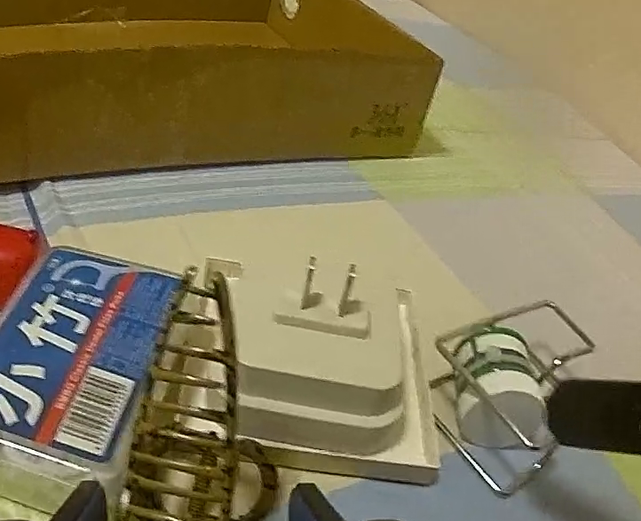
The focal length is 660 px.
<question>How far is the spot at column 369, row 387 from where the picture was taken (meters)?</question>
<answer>~0.196 meters.</answer>
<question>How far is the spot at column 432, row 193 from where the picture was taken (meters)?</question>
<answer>~0.367 meters.</answer>
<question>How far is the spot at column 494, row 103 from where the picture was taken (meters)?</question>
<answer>~0.509 meters.</answer>
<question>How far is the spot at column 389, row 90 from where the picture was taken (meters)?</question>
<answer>~0.349 meters.</answer>
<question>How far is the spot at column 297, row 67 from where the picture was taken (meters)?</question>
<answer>~0.311 meters.</answer>
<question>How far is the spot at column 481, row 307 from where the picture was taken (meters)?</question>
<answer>~0.297 meters.</answer>
